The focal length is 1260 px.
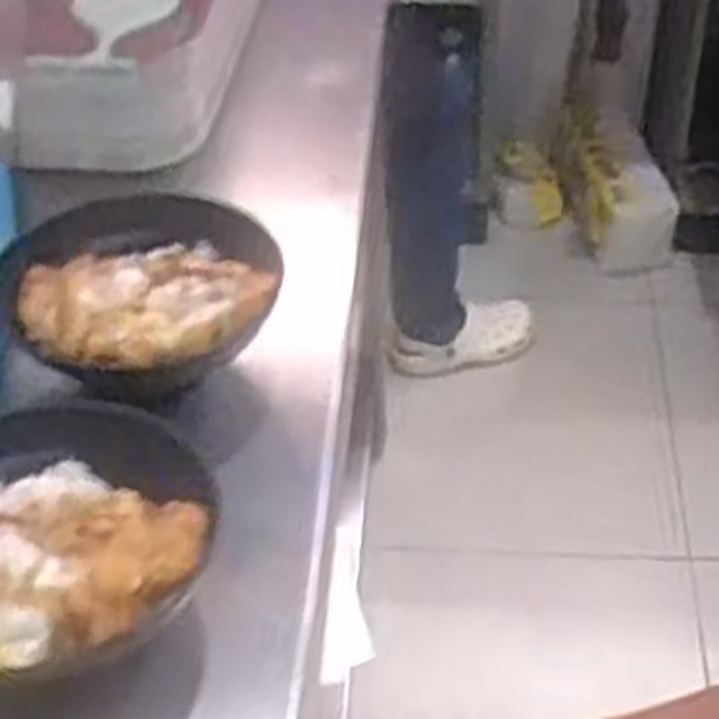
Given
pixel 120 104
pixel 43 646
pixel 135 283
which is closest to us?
pixel 43 646

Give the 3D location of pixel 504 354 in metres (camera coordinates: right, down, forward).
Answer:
(0.234, -0.006, 2.028)

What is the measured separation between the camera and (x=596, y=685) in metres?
1.61

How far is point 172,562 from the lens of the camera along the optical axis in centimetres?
62.4

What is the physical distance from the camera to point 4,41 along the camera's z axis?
1.18 m

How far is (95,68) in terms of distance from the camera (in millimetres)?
984

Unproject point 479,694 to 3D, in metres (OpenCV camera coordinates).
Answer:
(0.152, 0.427, 1.565)

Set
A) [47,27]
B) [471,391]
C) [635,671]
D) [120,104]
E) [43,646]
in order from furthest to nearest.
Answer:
[471,391] → [635,671] → [47,27] → [120,104] → [43,646]

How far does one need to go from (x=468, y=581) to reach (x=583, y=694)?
0.704 ft

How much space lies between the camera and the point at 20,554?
64.4 cm

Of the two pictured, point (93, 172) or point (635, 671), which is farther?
point (635, 671)

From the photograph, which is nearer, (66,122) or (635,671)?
(66,122)

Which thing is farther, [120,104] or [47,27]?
[47,27]

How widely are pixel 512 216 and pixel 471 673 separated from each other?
1.01 meters

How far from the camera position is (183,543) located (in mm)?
629

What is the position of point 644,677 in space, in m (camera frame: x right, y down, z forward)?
(0.376, 0.419, 1.608)

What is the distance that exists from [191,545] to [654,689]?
45.10 inches

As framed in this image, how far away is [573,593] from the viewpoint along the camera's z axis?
1692mm

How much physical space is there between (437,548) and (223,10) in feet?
2.55

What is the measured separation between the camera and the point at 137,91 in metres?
0.99

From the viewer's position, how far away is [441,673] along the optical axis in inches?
61.73

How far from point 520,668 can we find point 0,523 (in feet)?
3.47
